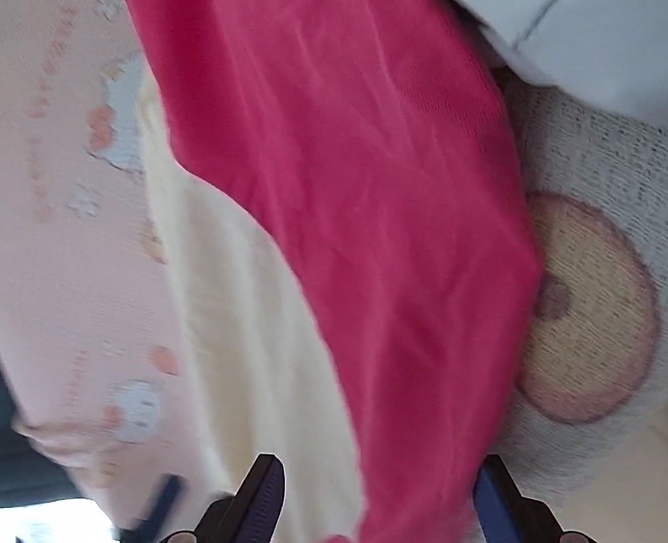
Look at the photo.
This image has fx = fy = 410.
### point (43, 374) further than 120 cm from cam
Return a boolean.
False

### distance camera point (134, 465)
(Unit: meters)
0.699 m

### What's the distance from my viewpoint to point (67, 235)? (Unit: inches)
20.6 in

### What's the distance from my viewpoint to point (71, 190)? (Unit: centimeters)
50.2 cm

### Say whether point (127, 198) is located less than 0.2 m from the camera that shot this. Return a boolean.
False

